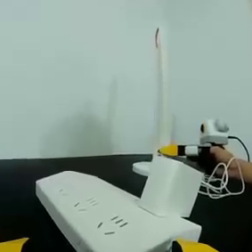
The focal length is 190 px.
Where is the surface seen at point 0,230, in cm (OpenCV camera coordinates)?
(-13.6, 11.2, 14.8)

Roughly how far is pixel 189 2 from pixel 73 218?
3.702 ft

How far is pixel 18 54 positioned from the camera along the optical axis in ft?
1.65

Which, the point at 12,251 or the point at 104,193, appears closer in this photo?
the point at 12,251

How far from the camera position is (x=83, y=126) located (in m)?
0.67

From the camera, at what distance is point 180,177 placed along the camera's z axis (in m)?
0.18

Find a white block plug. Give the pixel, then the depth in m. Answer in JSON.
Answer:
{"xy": [171, 185], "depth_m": 0.170}

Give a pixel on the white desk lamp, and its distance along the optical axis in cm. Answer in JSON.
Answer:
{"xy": [161, 87], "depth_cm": 54.3}

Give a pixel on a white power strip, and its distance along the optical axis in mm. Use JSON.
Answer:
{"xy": [106, 225], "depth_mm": 143}

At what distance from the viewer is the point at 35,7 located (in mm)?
515

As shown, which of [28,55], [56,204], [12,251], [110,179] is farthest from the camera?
[28,55]

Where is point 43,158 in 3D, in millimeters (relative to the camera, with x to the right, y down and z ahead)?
(-275, 106, 576)

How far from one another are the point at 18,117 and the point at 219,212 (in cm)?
58.0

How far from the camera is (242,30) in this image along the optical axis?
649 millimetres

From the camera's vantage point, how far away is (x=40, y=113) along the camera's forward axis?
0.57 metres

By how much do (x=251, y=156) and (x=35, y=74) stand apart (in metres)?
0.86

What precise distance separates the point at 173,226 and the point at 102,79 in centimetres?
64.6

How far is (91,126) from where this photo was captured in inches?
27.37

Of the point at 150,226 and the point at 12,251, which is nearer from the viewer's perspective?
the point at 12,251

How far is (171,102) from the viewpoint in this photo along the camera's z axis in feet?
3.21
